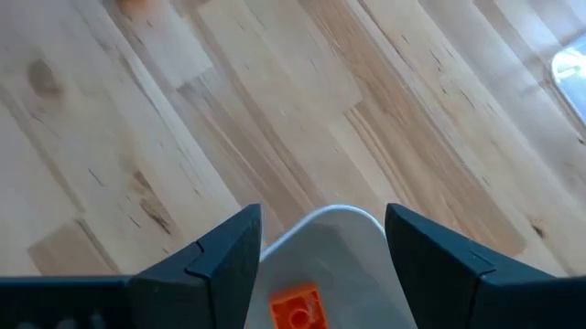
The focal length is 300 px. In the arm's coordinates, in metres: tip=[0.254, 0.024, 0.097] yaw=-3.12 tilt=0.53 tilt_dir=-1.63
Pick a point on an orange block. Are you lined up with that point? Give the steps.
Orange block: at (297, 309)
Spot straight below the gripper: (306, 216)
Error right in the image ≈ -0.007 m
Error up in the image ≈ -0.061 m
Image right, in the arm's axes = (cos(yaw), sin(yaw)) = (cos(-3.12), sin(-3.12)) = (-1.000, -0.022)
Image up, in the arm's axes = (-sin(yaw), cos(yaw)) = (0.022, -1.000)
Move = error right · image right + error up · image up = -0.007 · (-1.000, -0.022) + (-0.061) · (0.022, -1.000) = (0.006, 0.061) m
New position = tip + move = (0.254, 0.024) + (0.006, 0.061) = (0.260, 0.085) m
Distance to move = √(0.006² + 0.061²) = 0.061 m
Lined up (within 0.02 m)? 0.061 ≥ 0.02, so no
